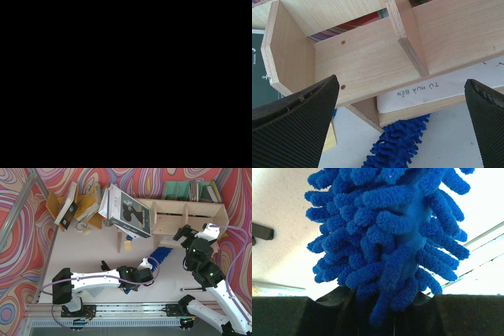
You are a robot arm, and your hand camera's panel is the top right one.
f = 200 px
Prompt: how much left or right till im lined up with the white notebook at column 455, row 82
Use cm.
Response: right by 9.9

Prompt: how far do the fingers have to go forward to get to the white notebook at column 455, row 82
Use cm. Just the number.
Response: 13.0

